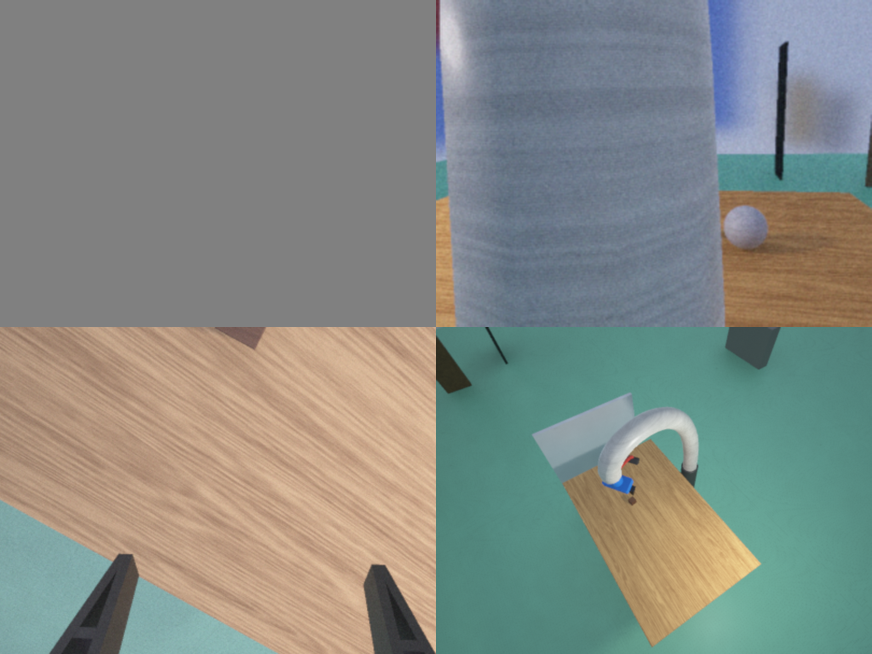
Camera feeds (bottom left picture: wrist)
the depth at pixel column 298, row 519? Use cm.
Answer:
34.1 cm
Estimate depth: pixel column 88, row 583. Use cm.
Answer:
134.7 cm
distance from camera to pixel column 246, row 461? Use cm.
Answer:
32.2 cm
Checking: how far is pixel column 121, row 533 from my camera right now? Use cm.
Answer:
37.1 cm
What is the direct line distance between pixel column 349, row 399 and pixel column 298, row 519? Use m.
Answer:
0.110 m
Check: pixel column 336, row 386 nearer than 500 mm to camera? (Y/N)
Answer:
Y
